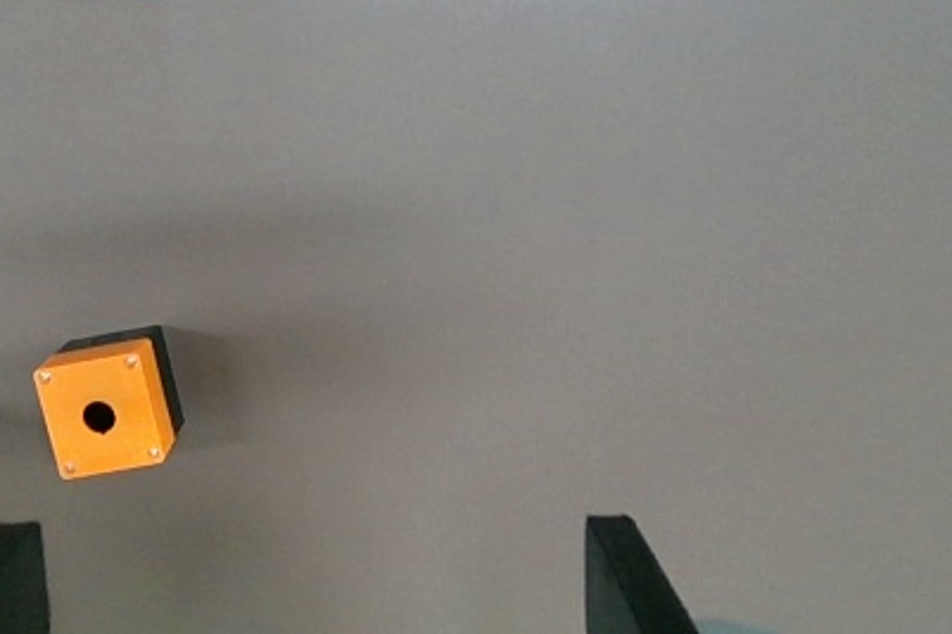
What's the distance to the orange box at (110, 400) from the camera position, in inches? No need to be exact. 23 in
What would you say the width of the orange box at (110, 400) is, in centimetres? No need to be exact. 8 cm
